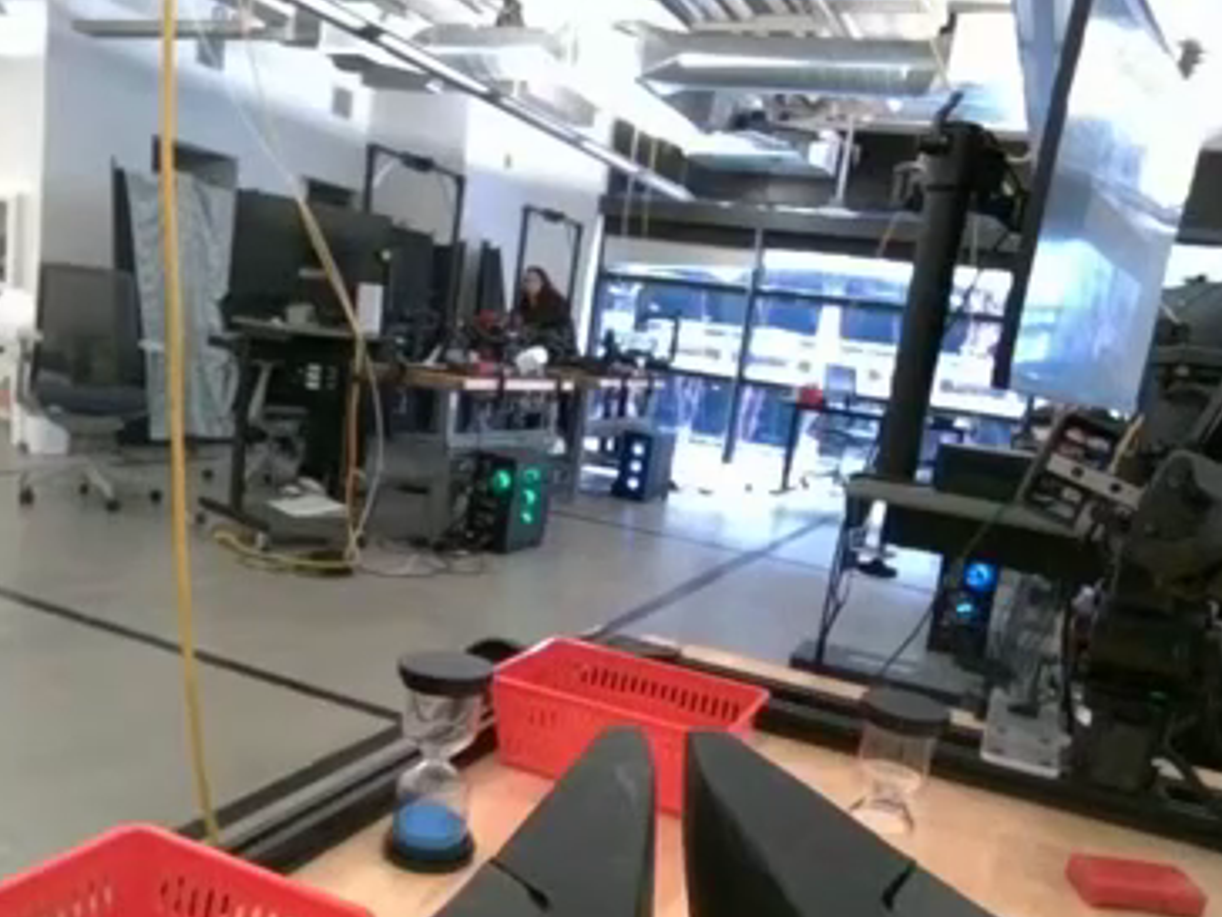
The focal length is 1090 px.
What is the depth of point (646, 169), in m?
5.134
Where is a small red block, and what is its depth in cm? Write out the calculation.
Position in the image: (1139, 885)
Edge pixels: (1070, 876), (1203, 895)
Apparent span = √((1203 − 1070)² + (895 − 876)²) = 134 px
Physical span ≈ 6.9 cm
Depth = focal length × physical span / apparent span = 1090 × 6.9 / 134 = 56.1 cm
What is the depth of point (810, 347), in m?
5.006
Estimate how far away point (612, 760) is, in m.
0.096
